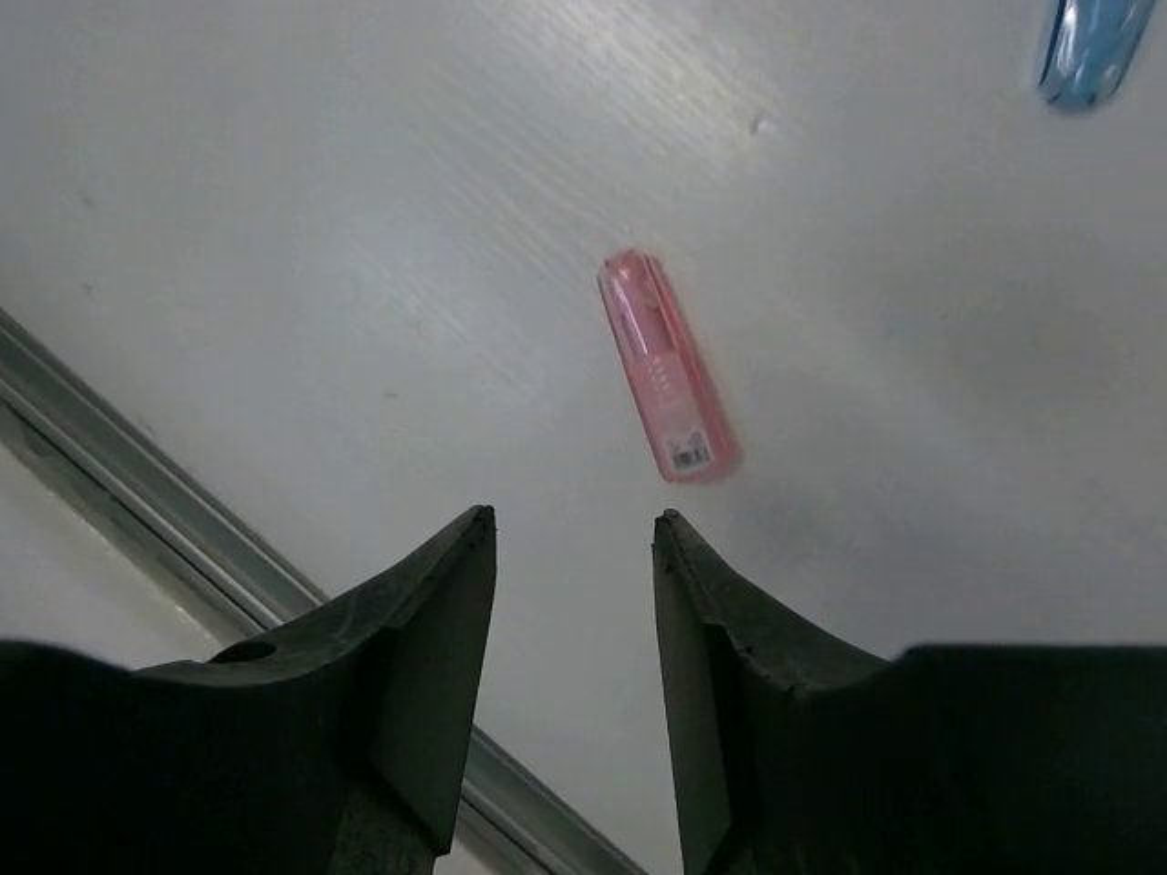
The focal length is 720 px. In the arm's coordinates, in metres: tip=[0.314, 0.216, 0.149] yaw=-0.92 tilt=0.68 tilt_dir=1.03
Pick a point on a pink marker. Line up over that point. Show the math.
Pink marker: pixel (686, 429)
Going straight down, the gripper lands at: (676, 412)
Offset right in the image ≈ 0.004 m
Offset up in the image ≈ -0.005 m
Image right, in the arm's axes = (cos(yaw), sin(yaw)) = (cos(-0.92), sin(-0.92)) = (0.606, -0.796)
Image up, in the arm's axes = (-sin(yaw), cos(yaw)) = (0.796, 0.606)
Move = offset right × image right + offset up × image up = 0.004 × (0.606, -0.796) + (-0.005) × (0.796, 0.606) = (-0.002, -0.006) m
Goal = tip + move = (0.314, 0.216) + (-0.002, -0.006) = (0.312, 0.210) m
Distance to move = √((-0.002)² + (-0.006)²) = 0.006 m
Lined up to begin with (within 0.02 m)? 0.006 < 0.02, so yes
